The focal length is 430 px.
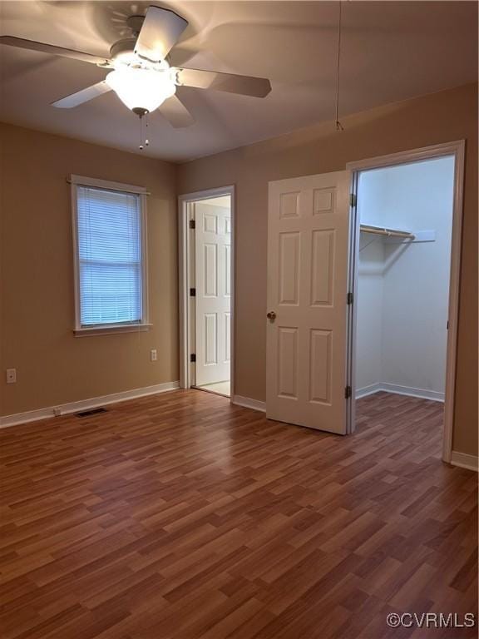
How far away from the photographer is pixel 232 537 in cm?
219

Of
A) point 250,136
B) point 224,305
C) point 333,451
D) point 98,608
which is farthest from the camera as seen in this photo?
point 224,305

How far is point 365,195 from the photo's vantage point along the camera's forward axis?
4.63 meters

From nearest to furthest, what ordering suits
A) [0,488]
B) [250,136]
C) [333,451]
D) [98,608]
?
[98,608] → [0,488] → [333,451] → [250,136]

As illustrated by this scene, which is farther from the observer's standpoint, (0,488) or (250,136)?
(250,136)

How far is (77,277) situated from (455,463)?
356cm

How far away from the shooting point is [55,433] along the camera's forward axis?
3662mm

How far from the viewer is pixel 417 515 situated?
241cm

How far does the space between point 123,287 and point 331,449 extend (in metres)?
2.67

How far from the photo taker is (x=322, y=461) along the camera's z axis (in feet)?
10.2

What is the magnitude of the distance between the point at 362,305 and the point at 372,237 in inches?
30.2

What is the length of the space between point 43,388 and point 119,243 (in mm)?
1618

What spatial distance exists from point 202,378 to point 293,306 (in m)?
1.89

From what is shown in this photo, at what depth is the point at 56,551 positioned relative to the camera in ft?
6.86

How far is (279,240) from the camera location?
388cm

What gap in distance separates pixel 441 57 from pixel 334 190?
1.20m

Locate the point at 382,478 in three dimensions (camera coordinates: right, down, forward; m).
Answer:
(0.94, 1.04, 2.84)

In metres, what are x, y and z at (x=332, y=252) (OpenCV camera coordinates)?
(0.76, -0.55, 3.57)

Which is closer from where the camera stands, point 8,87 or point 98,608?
point 98,608

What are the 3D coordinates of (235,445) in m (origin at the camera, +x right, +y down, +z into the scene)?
(-0.03, 0.99, 3.40)

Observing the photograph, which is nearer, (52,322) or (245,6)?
(245,6)

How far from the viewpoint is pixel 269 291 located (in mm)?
4020

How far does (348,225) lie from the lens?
3473mm
